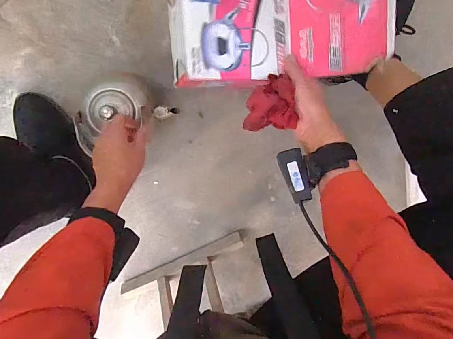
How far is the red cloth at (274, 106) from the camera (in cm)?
43.1
